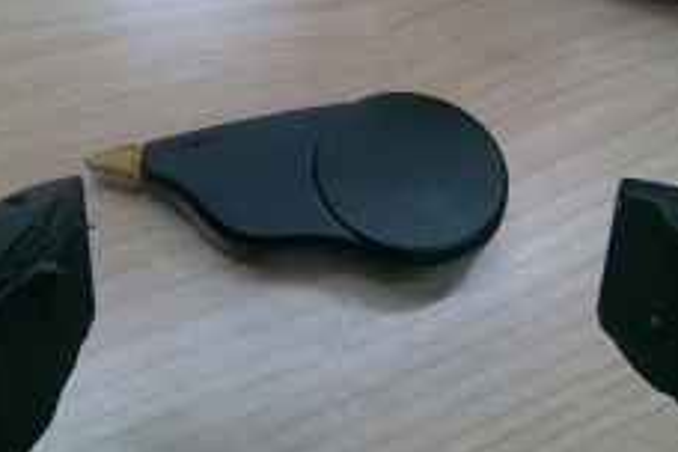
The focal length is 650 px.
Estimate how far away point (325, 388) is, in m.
0.146
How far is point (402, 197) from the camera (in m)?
0.153
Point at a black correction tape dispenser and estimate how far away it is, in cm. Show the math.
Pixel: (358, 185)
Opposite edges: (111, 185), (507, 185)
Size in the image = 507 - 111 = 396 px
Physical size: about 10.0 cm
Distance from the camera = focal length * physical size / size in the image = 650 * 10.0 / 396 = 16.4 cm
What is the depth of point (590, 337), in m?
0.155
